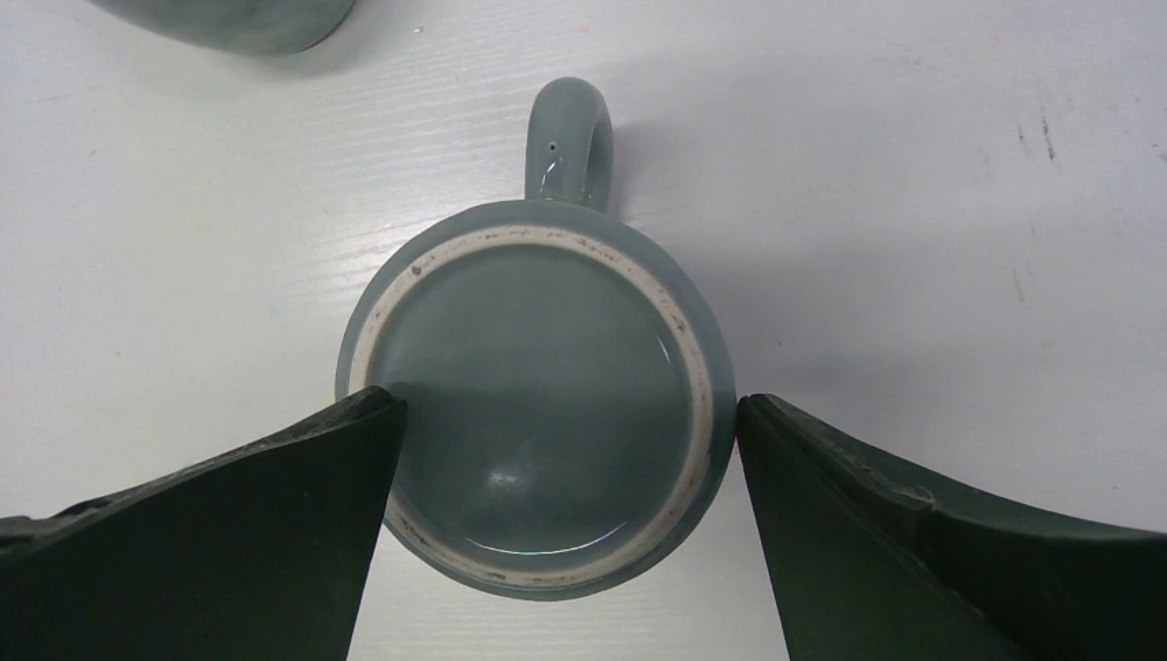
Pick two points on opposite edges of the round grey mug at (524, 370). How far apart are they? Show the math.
Actual span ≈ 9.6 cm
Endpoints: (447, 219), (630, 577)
Apparent span = √((630 − 447)² + (577 − 219)²) = 402 px
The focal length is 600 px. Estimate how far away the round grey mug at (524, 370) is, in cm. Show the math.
Distance = focal length × actual span ÷ apparent span = 600 × 9.6 ÷ 402 = 14.3 cm
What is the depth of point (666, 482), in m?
0.14
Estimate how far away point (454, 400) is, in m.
0.14
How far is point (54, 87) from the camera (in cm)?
24.3
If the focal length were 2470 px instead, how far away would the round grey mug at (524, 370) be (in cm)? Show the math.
Distance = focal length × actual span ÷ apparent span = 2470 × 9.6 ÷ 402 = 59.0 cm
